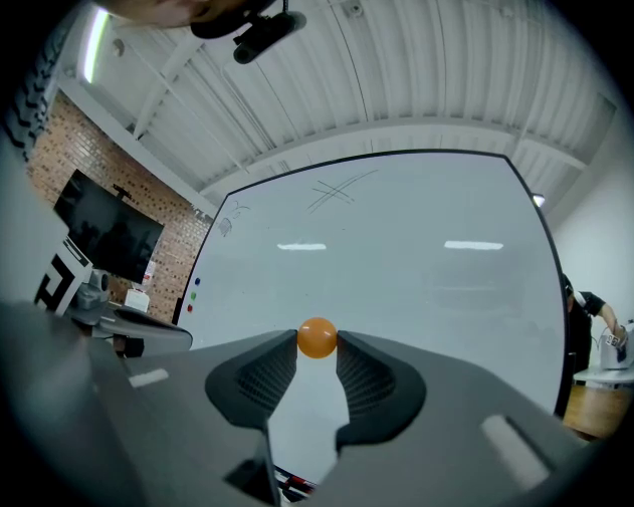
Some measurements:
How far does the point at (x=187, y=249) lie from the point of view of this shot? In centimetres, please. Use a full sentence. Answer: In this image, the depth of the point at (x=187, y=249) is roughly 231 centimetres.
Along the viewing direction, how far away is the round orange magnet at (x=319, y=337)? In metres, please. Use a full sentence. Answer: The z-distance from the camera to the round orange magnet at (x=319, y=337) is 0.11 metres.
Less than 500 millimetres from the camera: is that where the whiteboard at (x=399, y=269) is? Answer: yes
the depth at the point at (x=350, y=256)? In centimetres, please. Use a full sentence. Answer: The point at (x=350, y=256) sits 32 centimetres from the camera.
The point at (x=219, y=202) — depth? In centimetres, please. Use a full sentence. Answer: The estimated depth of the point at (x=219, y=202) from the camera is 266 centimetres.
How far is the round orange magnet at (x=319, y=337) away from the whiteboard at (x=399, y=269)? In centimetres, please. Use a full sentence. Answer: The direct distance between the round orange magnet at (x=319, y=337) and the whiteboard at (x=399, y=269) works out to 23 centimetres.
